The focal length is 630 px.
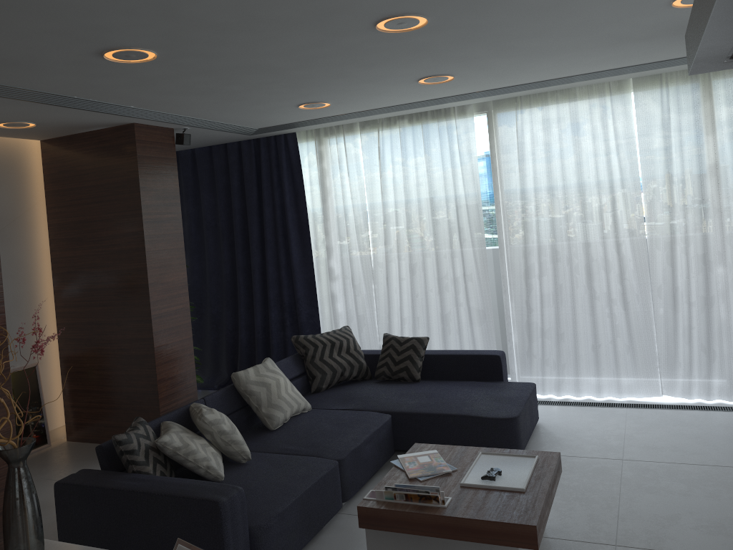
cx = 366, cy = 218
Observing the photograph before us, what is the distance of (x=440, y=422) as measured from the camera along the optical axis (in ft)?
13.9

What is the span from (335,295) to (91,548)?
4373 millimetres

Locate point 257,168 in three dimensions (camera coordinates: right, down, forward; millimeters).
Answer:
(-1114, -509, 6451)

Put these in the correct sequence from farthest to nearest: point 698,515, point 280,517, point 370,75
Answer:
point 370,75 > point 698,515 > point 280,517

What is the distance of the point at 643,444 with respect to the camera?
13.6 feet

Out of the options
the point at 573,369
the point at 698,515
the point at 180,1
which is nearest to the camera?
the point at 180,1

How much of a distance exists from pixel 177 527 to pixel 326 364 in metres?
2.32

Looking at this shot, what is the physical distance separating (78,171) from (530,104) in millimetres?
3790

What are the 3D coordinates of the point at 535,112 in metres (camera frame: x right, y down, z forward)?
(1.43, -0.89, 5.34)

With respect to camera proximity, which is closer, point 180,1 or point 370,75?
point 180,1

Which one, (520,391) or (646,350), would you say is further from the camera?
(646,350)

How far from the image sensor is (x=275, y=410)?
4162 millimetres

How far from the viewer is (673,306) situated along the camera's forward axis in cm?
490

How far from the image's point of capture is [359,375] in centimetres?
518

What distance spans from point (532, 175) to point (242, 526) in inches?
144

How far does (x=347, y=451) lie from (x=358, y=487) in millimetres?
240

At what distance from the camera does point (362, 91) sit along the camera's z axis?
4.53m

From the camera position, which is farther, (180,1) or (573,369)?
(573,369)

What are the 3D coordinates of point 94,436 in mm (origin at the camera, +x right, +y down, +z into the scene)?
(-2245, 1796, 5213)

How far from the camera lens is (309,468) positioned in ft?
11.3

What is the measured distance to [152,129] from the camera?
5.11 m

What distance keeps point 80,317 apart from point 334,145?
8.92 feet

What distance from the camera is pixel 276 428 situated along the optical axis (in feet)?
13.5
